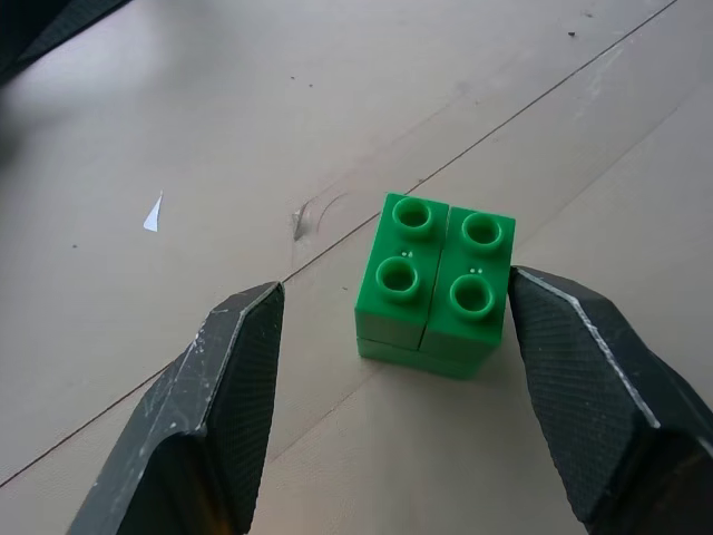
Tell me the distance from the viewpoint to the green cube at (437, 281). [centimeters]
10.0 centimeters
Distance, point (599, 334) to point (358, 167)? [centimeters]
11.0 centimeters
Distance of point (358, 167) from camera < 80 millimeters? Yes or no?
No
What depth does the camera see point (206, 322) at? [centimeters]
7.5 centimeters
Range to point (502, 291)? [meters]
0.097 meters
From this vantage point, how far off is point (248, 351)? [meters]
0.073 meters
